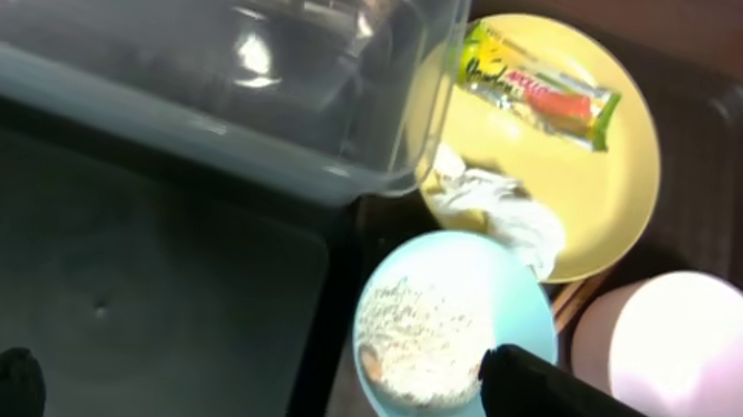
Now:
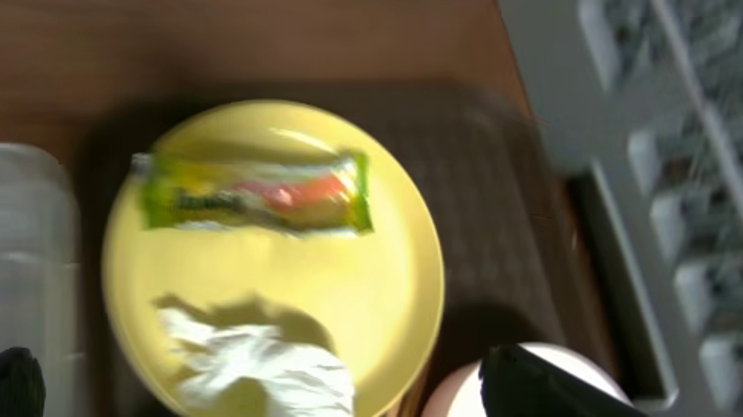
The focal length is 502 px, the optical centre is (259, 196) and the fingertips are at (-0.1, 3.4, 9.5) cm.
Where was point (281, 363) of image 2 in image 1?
[513, 208]
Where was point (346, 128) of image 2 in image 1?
[619, 72]
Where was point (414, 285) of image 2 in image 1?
[620, 206]
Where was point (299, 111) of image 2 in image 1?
[584, 41]
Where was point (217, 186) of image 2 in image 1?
[502, 69]
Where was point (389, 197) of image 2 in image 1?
[623, 136]
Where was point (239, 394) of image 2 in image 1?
[472, 219]
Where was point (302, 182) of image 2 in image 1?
[565, 94]
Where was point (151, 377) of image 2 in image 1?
[420, 178]
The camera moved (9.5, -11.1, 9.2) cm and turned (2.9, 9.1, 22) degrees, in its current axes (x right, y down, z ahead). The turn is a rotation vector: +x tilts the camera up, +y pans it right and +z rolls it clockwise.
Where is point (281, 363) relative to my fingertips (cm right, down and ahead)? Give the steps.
Match in image 1: (513, 208)
Lens distortion: small
With the camera's turn undone = (513, 208) rotated by (-2.9, -9.1, -22) degrees = (413, 156)
Shift in y = 156 - 363 = -207 px
Pixels from centre = 156 - 196 = -40 px
Depth = (focal length × move down - pixels from centre × move ahead) / shift = (502 × (-11.1) - (-40) × 9.2) / (-207) = (-5572.2 - (-368)) / (-207) = -5204.2 / (-207) = 25.1 cm
Right of the camera = (x - centre x) × depth / focal length = (281 - 259) × 25.1 / 502 = 1.1 cm
Down from the camera = (y - centre y) × depth / focal length = (363 - 196) × 25.1 / 502 = 8.3 cm
From the fingertips = (right, down, depth) - fingertips = (1.1, 8.3, 25.1) - (-0.1, 3.4, 9.5) = (1.2, 4.9, 15.6) cm
Would the fingertips close on that exact spot? no
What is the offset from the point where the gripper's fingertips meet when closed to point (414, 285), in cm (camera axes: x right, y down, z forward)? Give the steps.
Match in image 1: (620, 206)
Lens distortion: small
With the camera's turn undone = (620, 206) rotated by (-2.9, -9.1, -22) degrees = (496, 120)
Shift in y = 120 - 285 = -165 px
Pixels from centre = 120 - 196 = -76 px
Depth = (focal length × move down - pixels from centre × move ahead) / shift = (502 × (-11.1) - (-76) × 9.2) / (-165) = (-5572.2 - (-699.2)) / (-165) = -4873 / (-165) = 29.5 cm
Right of the camera = (x - centre x) × depth / focal length = (414 - 259) × 29.5 / 502 = 9.1 cm
Down from the camera = (y - centre y) × depth / focal length = (285 - 196) × 29.5 / 502 = 5.2 cm
From the fingertips = (right, down, depth) - fingertips = (9.1, 5.2, 29.5) - (-0.1, 3.4, 9.5) = (9.2, 1.8, 20.0) cm
Would the fingertips close on that exact spot? no
